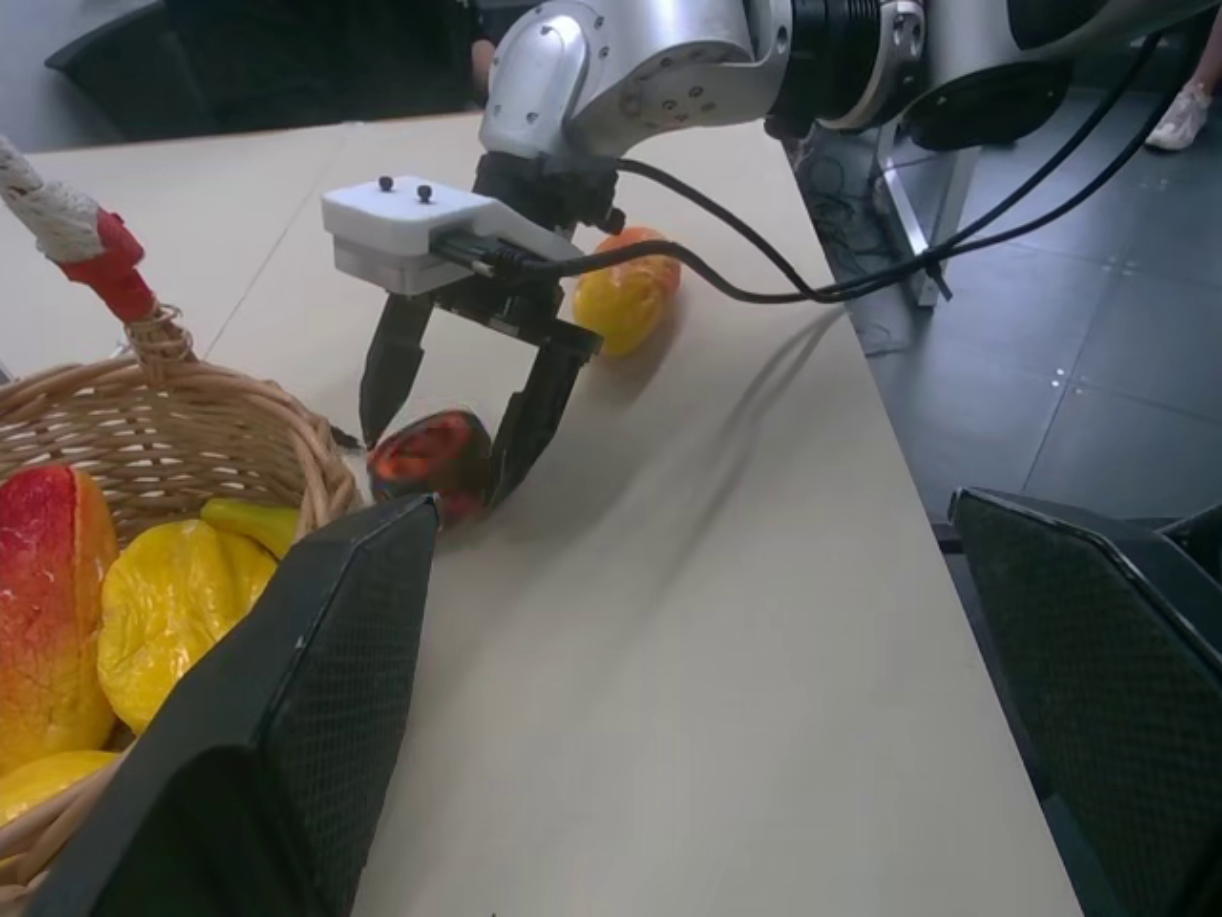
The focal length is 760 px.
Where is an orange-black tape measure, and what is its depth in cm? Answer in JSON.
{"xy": [440, 453], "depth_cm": 32.1}
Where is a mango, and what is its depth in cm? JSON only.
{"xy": [58, 533], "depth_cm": 25.9}
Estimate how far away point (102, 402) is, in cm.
29.1
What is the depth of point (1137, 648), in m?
0.07
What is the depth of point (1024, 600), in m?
0.08
